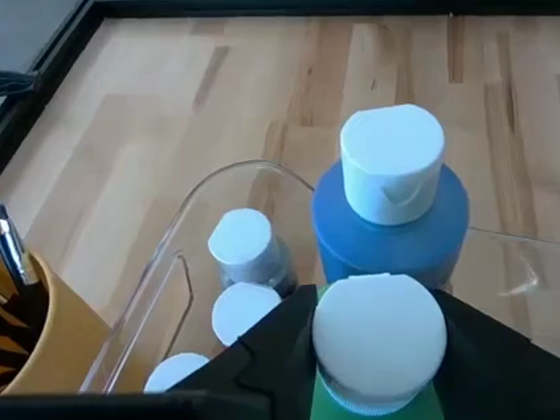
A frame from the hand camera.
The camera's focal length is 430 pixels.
the white cap at 391,135 depth estimate: 0.11m
